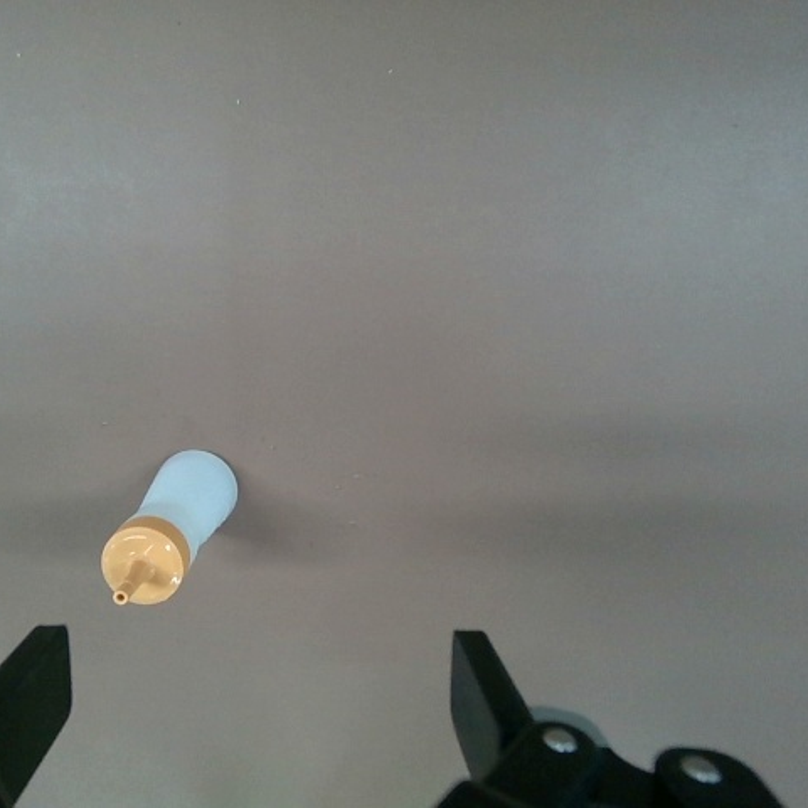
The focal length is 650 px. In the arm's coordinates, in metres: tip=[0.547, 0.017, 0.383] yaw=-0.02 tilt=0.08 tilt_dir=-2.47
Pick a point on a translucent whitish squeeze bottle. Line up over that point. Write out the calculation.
Translucent whitish squeeze bottle: pixel (191, 500)
Going straight down, the gripper lands at: (319, 401)
Gap right in the image ≈ -0.089 m
Gap up in the image ≈ -0.057 m
Image right, in the arm's axes = (cos(yaw), sin(yaw)) = (cos(-0.02), sin(-0.02)) = (1.000, -0.020)
Image up, in the arm's axes = (-sin(yaw), cos(yaw)) = (0.020, 1.000)
Move = gap right · image right + gap up · image up = -0.089 · (1.000, -0.020) + (-0.057) · (0.020, 1.000) = (-0.090, -0.055) m
Goal = tip + move = (0.547, 0.017) + (-0.090, -0.055) = (0.457, -0.038) m
Distance to move = √((-0.090)² + (-0.055)²) = 0.105 m
Lined up before the move (within 0.02 m)? 0.105 ≥ 0.02, so no
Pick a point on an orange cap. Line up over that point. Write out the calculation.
Orange cap: pixel (145, 556)
Going straight down, the gripper lands at: (319, 401)
Gap right in the image ≈ -0.103 m
Gap up in the image ≈ -0.070 m
Image right, in the arm's axes = (cos(yaw), sin(yaw)) = (cos(-0.02), sin(-0.02)) = (1.000, -0.020)
Image up, in the arm's axes = (-sin(yaw), cos(yaw)) = (0.020, 1.000)
Move = gap right · image right + gap up · image up = -0.103 · (1.000, -0.020) + (-0.070) · (0.020, 1.000) = (-0.104, -0.068) m
Goal = tip + move = (0.547, 0.017) + (-0.104, -0.068) = (0.443, -0.051) m
Distance to move = √((-0.104)² + (-0.068)²) = 0.124 m
Lined up before the move (within 0.02 m)? 0.124 ≥ 0.02, so no
